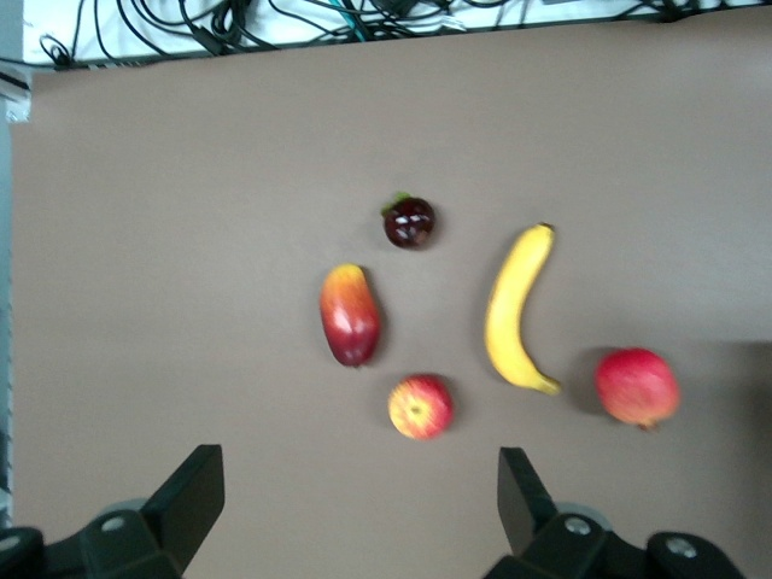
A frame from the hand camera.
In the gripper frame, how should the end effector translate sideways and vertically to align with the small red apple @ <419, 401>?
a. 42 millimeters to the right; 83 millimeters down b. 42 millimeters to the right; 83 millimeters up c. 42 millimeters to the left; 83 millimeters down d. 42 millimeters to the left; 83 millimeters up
a
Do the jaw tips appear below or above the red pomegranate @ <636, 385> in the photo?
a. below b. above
a
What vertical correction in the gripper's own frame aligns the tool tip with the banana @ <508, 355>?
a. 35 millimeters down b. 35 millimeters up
a
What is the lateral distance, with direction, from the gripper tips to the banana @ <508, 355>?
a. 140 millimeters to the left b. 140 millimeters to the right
b
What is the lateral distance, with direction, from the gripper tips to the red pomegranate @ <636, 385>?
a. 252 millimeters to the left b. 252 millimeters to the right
b
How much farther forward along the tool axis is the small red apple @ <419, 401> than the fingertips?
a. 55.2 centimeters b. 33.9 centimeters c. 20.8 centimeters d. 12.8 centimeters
b
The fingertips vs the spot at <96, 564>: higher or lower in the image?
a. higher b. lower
a
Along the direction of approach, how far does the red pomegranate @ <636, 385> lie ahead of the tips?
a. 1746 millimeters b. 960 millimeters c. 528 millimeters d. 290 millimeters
d
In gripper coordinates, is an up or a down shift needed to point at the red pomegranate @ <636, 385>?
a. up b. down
b
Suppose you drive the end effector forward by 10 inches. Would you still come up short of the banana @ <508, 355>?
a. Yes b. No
a
